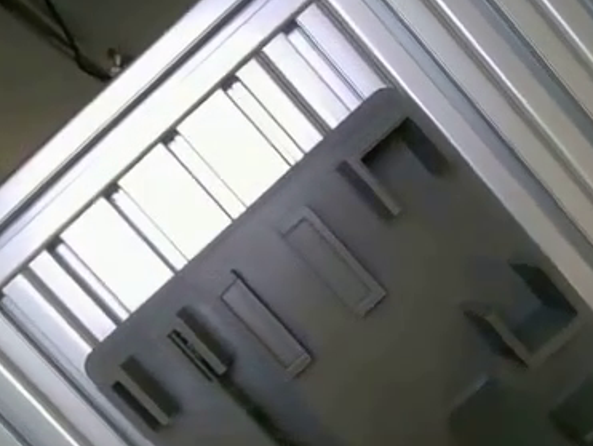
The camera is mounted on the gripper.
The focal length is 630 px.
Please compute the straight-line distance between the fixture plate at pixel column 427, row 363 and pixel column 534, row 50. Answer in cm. 16.5 cm
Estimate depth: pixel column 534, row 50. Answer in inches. 12.7 in
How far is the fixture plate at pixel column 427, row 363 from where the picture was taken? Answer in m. 0.308 m
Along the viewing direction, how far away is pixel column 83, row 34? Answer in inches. 46.4 in
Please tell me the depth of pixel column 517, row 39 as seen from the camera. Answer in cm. 32.3 cm
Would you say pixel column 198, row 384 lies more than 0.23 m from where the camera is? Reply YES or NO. YES
